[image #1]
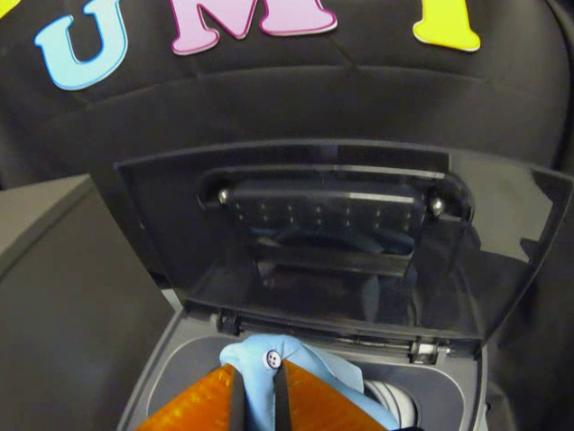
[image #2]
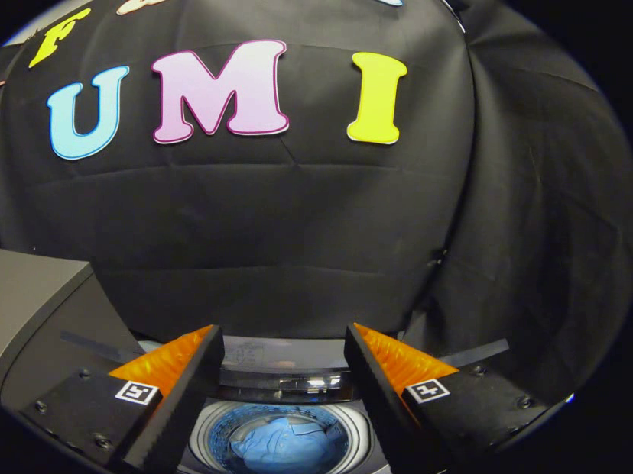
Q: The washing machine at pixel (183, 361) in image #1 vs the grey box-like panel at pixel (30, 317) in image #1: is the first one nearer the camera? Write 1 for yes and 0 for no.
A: 0
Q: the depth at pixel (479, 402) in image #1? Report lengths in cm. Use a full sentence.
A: In camera coordinates, pixel (479, 402) in image #1 has a depth of 17.1 cm.
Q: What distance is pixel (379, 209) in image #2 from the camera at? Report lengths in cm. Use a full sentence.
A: By my estimate, pixel (379, 209) in image #2 is 76.8 cm from the camera.
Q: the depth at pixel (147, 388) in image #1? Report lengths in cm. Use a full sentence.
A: The camera depth at pixel (147, 388) in image #1 is 24.3 cm.
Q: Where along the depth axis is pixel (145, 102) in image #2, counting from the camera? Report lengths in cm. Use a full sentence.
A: Along the camera's viewing axis, pixel (145, 102) in image #2 is 47.1 cm out.
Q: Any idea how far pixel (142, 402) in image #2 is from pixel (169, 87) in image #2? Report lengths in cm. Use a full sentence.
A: The distance from pixel (142, 402) in image #2 to pixel (169, 87) in image #2 is 75.3 cm.
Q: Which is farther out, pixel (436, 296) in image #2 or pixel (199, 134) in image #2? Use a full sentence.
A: Measured from the camera, the farther of pixel (436, 296) in image #2 and pixel (199, 134) in image #2 is pixel (436, 296) in image #2.
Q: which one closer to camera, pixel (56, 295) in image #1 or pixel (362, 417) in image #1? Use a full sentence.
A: Measured from the camera, the closer of pixel (56, 295) in image #1 and pixel (362, 417) in image #1 is pixel (362, 417) in image #1.
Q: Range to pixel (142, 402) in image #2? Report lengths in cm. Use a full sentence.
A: Relative to the camera, pixel (142, 402) in image #2 sits at a depth of 5.0 cm.
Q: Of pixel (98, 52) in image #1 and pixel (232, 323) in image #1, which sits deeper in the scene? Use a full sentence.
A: Of pixel (98, 52) in image #1 and pixel (232, 323) in image #1, the more distant from the viewpoint is pixel (98, 52) in image #1.
